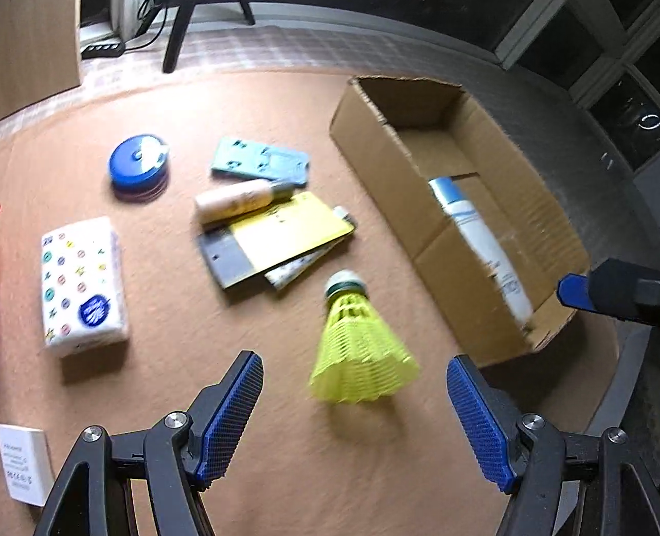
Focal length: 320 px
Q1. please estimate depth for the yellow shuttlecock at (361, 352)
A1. The camera is separated from the yellow shuttlecock at (361, 352) by 5.7 inches.

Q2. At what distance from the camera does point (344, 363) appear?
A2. Seen from the camera, point (344, 363) lies at a depth of 5.6 inches.

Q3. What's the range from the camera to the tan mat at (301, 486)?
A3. The z-distance from the camera to the tan mat at (301, 486) is 6.0 inches.

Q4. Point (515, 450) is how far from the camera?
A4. The camera sees point (515, 450) at a depth of 2.4 inches.

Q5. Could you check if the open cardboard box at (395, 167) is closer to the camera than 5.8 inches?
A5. No

